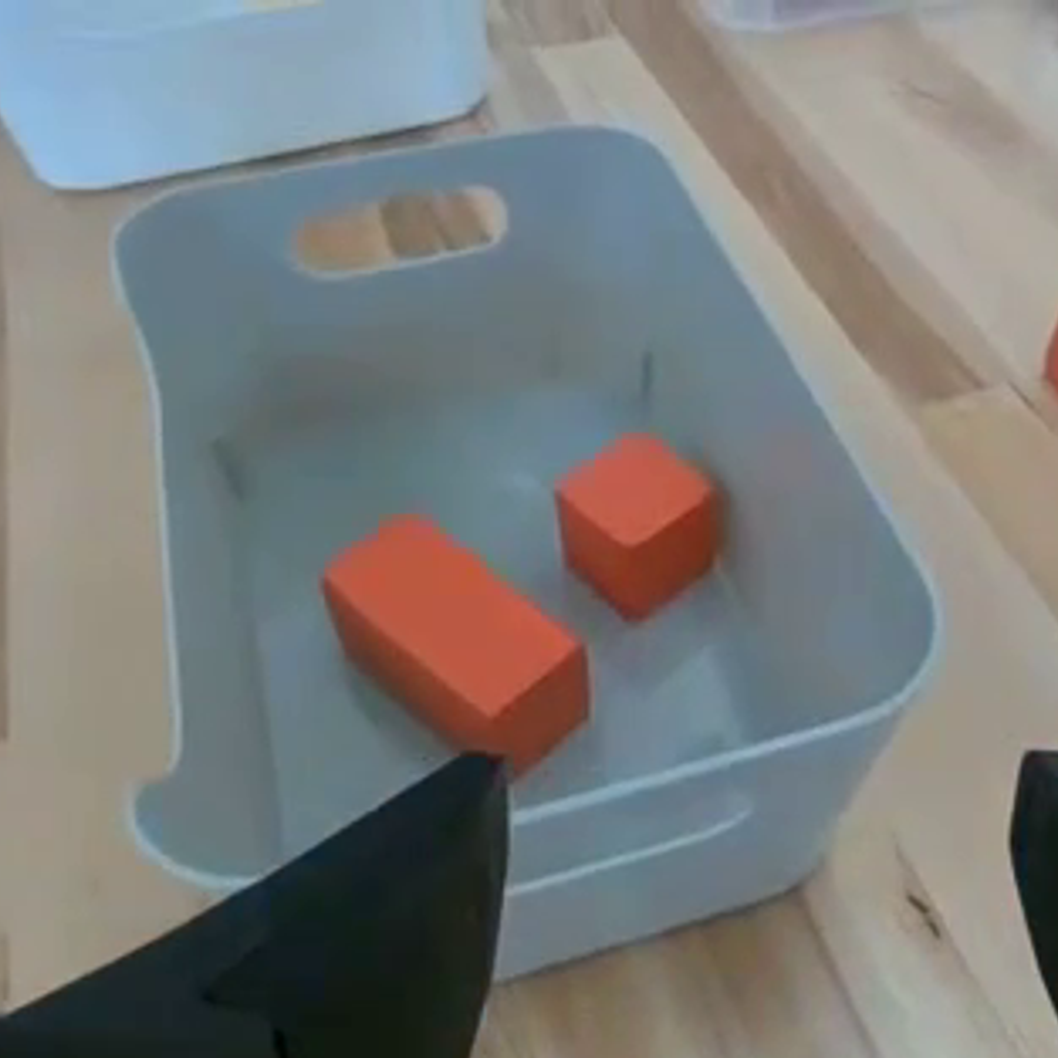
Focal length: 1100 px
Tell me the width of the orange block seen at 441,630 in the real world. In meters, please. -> 0.037
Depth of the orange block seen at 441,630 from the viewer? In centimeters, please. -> 24.5
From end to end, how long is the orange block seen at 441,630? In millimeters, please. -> 67
